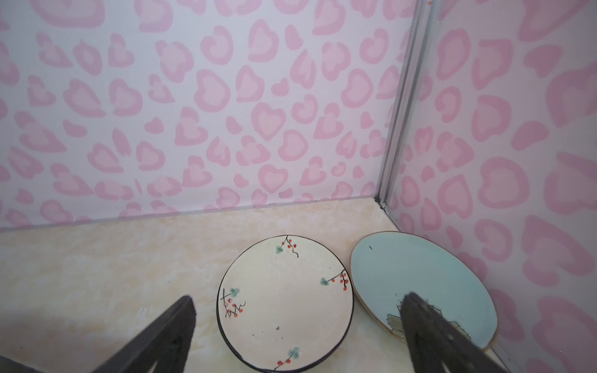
Compute the depth of pixel (470, 209) in camera coordinates. Roughly is fine.
Answer: Around 350 mm
Tell me the distance from the viewpoint to the pale blue plate at (420, 274). Roughly is fine.
Answer: Around 355 mm
How far is it from the pale blue plate at (420, 274) over to the sprig-painted cream plate at (284, 300)? Roughly is fine.
Answer: Around 234 mm
How far from the camera would you say the sprig-painted cream plate at (284, 300) is? Roughly is fine.
Answer: Around 314 mm
What's the depth to pixel (494, 52)? Roughly is fine.
Answer: Around 301 mm
Which has the larger depth value, pixel (303, 136) or pixel (343, 289)?
Answer: Pixel (303, 136)
Okay, pixel (529, 71) versus pixel (145, 20): which one's closer to the camera?
Answer: Pixel (529, 71)
Please report the distance between the lens and pixel (200, 301). Roughly is fine.
Answer: Around 315 mm
